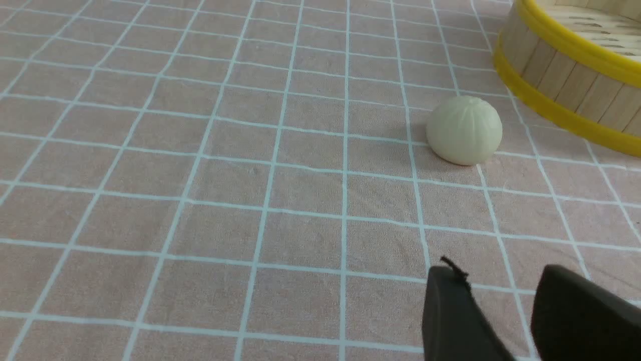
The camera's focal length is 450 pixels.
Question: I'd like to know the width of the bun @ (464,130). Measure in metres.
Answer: 0.05

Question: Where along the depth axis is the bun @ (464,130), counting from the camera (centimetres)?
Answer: 30

